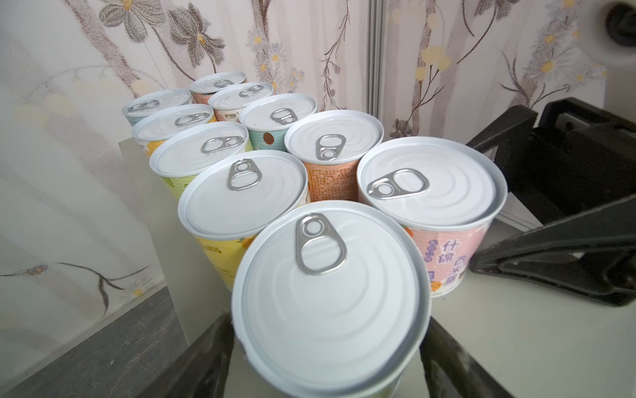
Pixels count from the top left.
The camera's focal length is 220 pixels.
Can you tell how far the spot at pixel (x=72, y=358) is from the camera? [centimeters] It's 46.6 centimeters away.
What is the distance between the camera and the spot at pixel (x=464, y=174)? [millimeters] Close to 120 millimeters.
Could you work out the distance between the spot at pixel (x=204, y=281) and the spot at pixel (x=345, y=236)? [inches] My estimate is 4.8 inches.
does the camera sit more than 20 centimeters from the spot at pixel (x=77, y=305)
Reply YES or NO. YES
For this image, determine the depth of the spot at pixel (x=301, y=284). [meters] It's 0.084 meters away.
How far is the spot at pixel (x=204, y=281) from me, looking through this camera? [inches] Somewhere near 6.3 inches.
